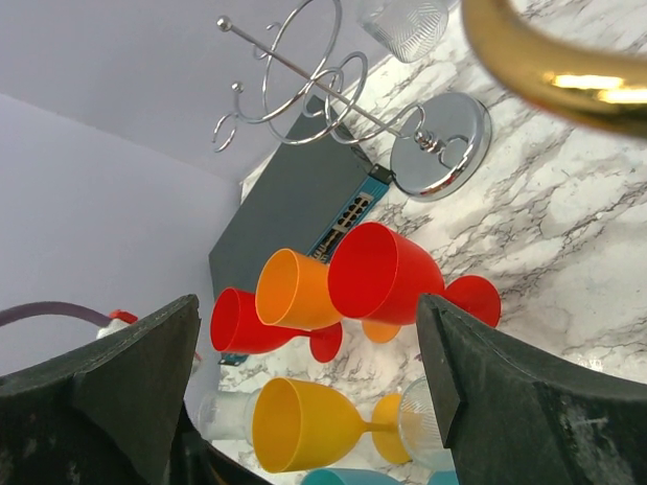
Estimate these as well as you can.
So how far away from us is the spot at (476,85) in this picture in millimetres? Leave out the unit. 526
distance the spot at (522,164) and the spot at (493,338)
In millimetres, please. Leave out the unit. 403
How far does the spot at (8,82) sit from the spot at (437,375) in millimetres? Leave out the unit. 994
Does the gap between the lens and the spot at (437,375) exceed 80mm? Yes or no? yes
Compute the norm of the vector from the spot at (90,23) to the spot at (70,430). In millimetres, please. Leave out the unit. 796
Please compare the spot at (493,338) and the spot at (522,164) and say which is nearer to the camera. spot at (493,338)
